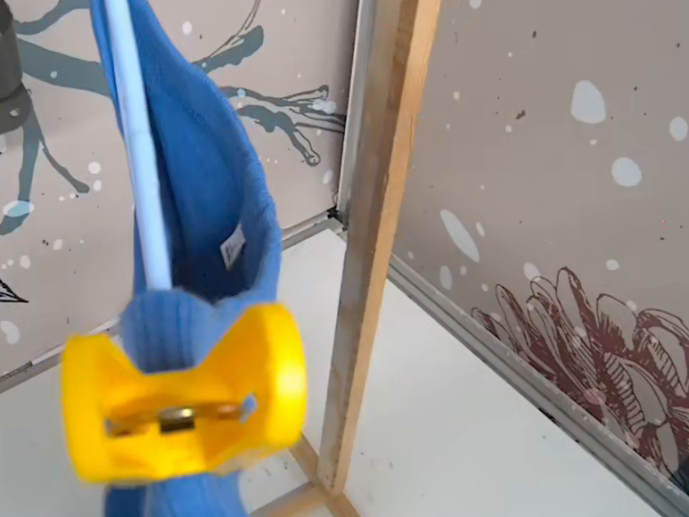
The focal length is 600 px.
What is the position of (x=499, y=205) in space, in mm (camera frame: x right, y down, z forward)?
(146, -49, 680)

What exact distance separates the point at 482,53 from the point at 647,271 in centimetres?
23.0

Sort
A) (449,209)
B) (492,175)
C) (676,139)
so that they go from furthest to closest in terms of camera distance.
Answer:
(449,209) > (492,175) > (676,139)

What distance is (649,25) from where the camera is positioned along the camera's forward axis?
51.5cm

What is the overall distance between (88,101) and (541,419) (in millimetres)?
513

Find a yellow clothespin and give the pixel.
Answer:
(181, 400)

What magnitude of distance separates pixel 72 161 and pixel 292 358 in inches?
22.11

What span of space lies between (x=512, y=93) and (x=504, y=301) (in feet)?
0.71

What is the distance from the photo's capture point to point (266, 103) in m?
0.70

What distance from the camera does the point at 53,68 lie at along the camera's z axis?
0.50 m

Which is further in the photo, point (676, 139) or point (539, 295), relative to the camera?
point (539, 295)

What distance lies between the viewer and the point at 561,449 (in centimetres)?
60.1

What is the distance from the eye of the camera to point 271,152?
0.74 m

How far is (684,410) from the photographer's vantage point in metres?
0.62

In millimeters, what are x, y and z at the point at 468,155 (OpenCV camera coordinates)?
(116, -98, 685)

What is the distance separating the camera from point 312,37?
687 millimetres

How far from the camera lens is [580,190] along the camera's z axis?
0.61 m

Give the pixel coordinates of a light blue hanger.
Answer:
(127, 77)
